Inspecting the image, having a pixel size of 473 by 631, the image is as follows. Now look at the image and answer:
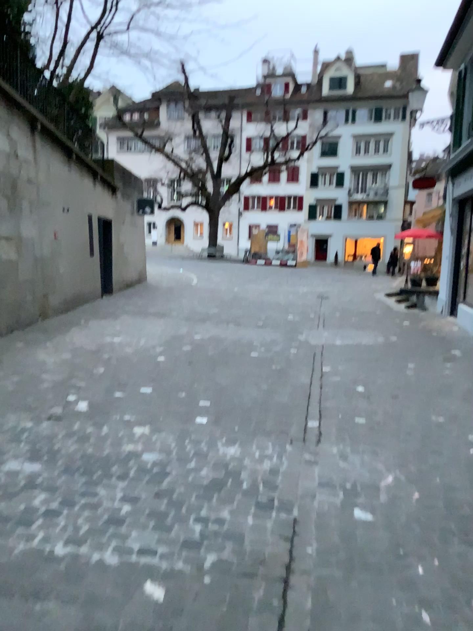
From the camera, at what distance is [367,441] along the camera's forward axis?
3.66 meters

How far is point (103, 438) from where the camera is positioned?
11.4ft

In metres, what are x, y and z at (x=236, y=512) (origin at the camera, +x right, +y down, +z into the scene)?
(0.00, 1.02, 2.60)

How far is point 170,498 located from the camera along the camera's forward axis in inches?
107

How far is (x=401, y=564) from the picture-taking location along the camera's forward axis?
219 cm

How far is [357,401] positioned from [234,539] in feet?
8.20

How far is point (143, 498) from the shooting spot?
2699mm

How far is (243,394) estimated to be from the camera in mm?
4707

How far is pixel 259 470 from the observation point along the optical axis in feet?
10.2

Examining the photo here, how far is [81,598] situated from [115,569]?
202mm

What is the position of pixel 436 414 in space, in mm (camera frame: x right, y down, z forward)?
(1614, 849, 4195)

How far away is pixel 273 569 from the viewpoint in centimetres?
216

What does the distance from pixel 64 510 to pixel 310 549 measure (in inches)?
47.0

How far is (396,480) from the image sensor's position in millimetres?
3002

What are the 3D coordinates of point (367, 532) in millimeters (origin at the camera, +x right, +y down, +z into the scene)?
(618, 1051, 2449)

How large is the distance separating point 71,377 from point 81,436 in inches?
59.1
